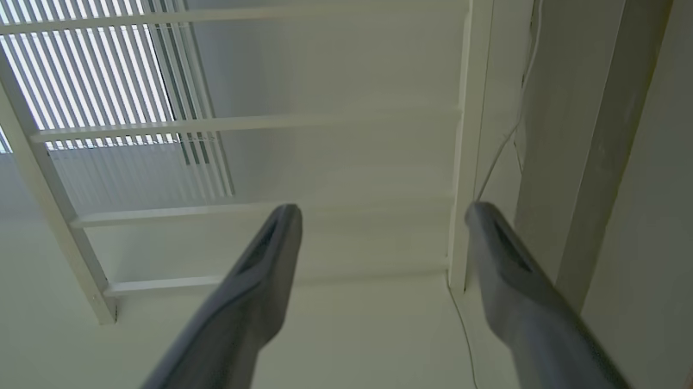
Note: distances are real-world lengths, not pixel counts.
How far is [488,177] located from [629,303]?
0.391m

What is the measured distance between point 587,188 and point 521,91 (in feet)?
1.026

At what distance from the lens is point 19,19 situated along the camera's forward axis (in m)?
0.769

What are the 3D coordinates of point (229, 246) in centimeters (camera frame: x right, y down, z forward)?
(-29.4, 13.2, 108.8)

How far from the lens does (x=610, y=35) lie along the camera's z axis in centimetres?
58.8

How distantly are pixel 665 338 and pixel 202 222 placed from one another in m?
1.005

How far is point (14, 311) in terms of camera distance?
42.45 inches

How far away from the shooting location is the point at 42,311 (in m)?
1.074

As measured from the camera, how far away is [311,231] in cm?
105.5

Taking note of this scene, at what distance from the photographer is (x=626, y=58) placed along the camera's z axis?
589mm

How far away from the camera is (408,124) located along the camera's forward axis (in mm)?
1005

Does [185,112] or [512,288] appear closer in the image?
[512,288]

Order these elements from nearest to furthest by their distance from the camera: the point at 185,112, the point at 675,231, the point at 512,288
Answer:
1. the point at 512,288
2. the point at 675,231
3. the point at 185,112

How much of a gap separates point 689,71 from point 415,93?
54.2cm

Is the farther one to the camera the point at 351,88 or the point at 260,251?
the point at 351,88

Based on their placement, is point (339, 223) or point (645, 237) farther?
point (339, 223)

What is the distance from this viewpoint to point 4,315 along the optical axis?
3.533 feet

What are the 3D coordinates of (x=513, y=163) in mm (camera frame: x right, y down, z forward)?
(413, -76, 1027)

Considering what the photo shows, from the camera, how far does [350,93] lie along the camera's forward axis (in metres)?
0.991

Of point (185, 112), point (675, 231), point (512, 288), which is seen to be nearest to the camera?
point (512, 288)

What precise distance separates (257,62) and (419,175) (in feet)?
1.557

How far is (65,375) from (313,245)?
2.147 ft

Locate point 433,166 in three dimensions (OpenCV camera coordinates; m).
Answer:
(0.222, -0.071, 1.064)
